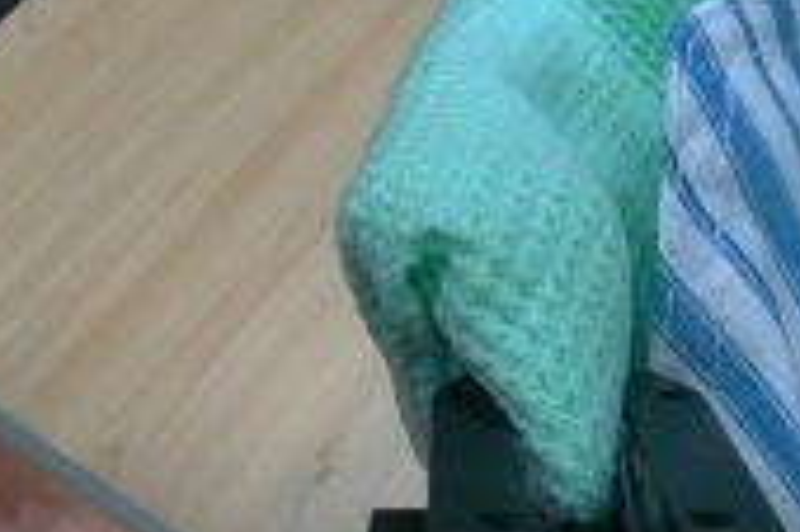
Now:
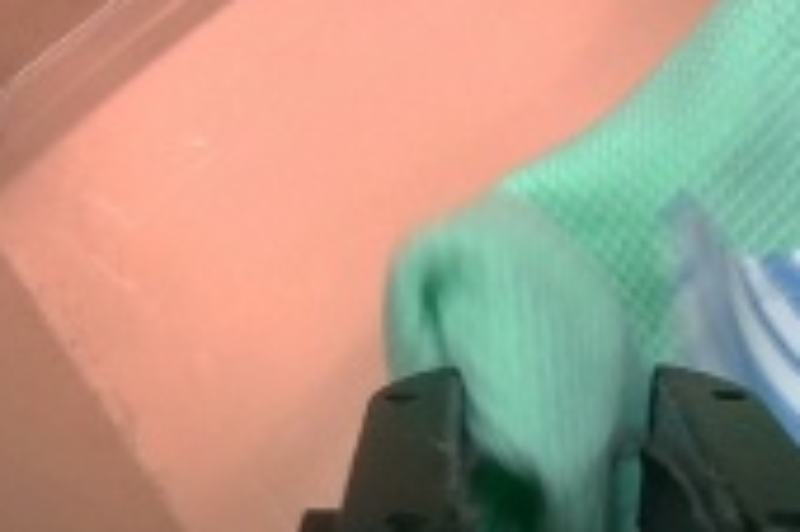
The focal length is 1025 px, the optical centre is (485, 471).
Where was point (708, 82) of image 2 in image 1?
out of view
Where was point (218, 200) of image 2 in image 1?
out of view
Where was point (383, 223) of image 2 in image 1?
out of view
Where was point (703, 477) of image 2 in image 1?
on the gripper
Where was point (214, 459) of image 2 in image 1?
out of view
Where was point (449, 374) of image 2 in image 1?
on the gripper
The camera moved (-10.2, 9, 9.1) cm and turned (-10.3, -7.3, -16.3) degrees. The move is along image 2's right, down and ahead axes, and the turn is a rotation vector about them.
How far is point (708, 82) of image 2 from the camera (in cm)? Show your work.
Match in image 1: out of view, so can't triangulate
Depth ≈ 16.4 cm
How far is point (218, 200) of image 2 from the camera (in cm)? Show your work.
Match in image 1: out of view, so can't triangulate
Depth ≈ 21.5 cm
